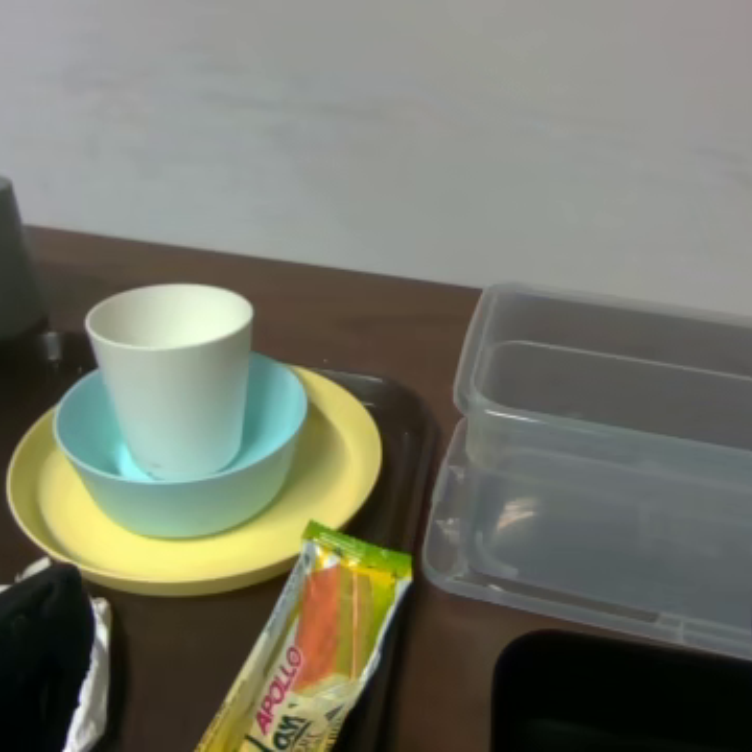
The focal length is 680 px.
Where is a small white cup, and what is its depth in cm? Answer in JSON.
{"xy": [186, 354], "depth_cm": 29.5}
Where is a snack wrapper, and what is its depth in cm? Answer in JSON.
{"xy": [312, 665], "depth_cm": 25.2}
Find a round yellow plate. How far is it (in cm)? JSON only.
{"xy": [209, 565], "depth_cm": 30.5}
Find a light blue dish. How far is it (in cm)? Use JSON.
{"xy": [157, 508], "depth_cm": 29.9}
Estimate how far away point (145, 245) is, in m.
0.633
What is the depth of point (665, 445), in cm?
24.9
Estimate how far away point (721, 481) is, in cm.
25.5
